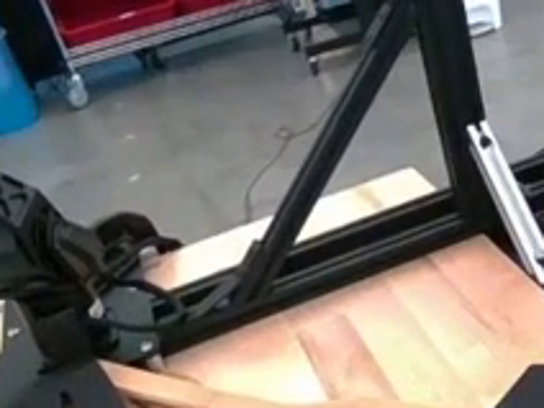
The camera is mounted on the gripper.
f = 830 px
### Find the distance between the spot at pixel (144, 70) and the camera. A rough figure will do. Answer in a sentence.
The spot at pixel (144, 70) has a depth from the camera of 4.9 m.

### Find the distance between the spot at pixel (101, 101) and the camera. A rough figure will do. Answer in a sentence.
The spot at pixel (101, 101) has a depth from the camera of 4.6 m.

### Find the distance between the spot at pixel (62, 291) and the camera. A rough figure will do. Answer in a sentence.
The spot at pixel (62, 291) has a depth from the camera of 0.7 m.

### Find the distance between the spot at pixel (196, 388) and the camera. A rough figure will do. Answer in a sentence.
The spot at pixel (196, 388) has a depth from the camera of 0.7 m.

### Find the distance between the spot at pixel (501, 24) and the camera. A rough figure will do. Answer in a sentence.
The spot at pixel (501, 24) has a depth from the camera of 4.1 m.

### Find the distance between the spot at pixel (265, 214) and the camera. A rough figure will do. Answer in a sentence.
The spot at pixel (265, 214) has a depth from the camera of 3.0 m.

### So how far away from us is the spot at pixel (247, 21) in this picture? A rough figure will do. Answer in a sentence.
The depth of the spot at pixel (247, 21) is 5.2 m.

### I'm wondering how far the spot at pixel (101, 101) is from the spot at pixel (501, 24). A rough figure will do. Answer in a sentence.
Taking depth into account, the spot at pixel (501, 24) and the spot at pixel (101, 101) are 2.1 m apart.

